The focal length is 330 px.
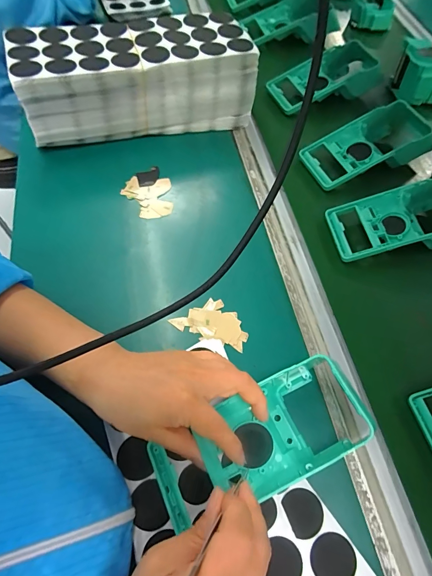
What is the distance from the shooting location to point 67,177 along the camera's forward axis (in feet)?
1.630

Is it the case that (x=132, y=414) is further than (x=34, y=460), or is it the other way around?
(x=132, y=414)

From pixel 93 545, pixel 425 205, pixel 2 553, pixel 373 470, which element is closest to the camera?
pixel 2 553

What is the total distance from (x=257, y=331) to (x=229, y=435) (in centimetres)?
14.6

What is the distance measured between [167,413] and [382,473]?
20.2 centimetres

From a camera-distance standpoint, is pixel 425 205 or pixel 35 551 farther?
pixel 425 205

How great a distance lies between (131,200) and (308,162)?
0.255 m

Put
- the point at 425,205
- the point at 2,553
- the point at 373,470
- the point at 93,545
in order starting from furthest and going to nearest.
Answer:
the point at 425,205 → the point at 373,470 → the point at 93,545 → the point at 2,553

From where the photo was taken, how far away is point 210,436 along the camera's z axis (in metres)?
0.242

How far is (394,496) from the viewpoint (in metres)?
0.264

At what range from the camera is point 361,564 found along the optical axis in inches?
8.87

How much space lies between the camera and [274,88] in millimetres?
582

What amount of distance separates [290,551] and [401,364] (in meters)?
0.254

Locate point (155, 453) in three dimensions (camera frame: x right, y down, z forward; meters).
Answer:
(-0.050, 0.138, 0.267)

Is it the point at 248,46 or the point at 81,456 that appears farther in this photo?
the point at 248,46

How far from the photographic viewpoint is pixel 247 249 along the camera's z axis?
16.24 inches

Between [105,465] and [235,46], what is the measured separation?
1.669 feet

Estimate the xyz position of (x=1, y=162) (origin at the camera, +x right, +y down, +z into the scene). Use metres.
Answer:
(-0.517, -0.299, 0.876)

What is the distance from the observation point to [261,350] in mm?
361

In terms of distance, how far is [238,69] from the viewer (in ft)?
1.561

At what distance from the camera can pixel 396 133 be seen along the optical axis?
51.9 cm

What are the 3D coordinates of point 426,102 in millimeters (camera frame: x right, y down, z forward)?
(360, -313, 565)

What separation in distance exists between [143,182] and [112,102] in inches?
4.08
